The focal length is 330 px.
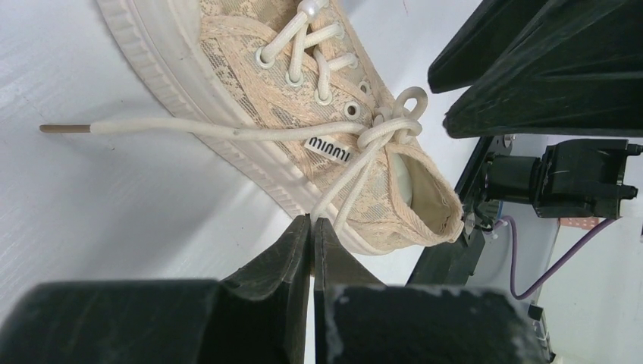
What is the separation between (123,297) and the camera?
0.109 ft

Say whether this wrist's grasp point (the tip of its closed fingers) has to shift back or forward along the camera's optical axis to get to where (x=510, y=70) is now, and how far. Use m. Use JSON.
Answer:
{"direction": "back", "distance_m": 0.029}

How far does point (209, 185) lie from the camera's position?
0.181 metres

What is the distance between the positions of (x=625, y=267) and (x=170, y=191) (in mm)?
2441

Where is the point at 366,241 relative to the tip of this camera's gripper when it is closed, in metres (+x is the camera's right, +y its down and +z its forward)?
(0.029, 0.017, 0.049)

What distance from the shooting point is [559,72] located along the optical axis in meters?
0.119

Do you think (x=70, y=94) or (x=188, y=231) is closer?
(x=70, y=94)

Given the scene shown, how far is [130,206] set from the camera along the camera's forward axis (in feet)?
0.508

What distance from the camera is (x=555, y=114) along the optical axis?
0.425 feet

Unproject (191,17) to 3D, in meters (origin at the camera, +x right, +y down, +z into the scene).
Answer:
(-0.050, -0.063, 0.121)

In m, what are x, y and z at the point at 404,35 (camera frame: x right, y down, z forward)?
(0.071, -0.136, 0.295)

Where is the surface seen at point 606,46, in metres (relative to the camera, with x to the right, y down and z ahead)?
(0.095, -0.047, 0.111)

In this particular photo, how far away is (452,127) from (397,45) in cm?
18.1

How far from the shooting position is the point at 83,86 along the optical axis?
13.8cm

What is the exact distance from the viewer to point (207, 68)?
0.130 meters

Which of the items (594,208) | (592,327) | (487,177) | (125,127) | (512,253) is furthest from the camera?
(592,327)

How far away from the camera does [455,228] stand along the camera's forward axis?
0.201 m

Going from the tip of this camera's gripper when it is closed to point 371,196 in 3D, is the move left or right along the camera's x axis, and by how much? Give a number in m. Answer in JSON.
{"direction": "right", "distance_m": 0.029}

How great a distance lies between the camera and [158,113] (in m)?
0.159

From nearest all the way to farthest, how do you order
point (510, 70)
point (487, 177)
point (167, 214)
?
point (510, 70)
point (167, 214)
point (487, 177)

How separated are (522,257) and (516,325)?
2.421 ft

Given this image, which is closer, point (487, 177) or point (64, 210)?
point (64, 210)

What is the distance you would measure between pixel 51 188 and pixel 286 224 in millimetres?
126

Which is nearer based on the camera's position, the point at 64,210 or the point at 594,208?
the point at 64,210

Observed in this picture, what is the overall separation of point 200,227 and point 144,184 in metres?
0.037

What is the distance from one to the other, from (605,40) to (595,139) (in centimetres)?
31.0

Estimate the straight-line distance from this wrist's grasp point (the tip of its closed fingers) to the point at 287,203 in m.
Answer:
0.055
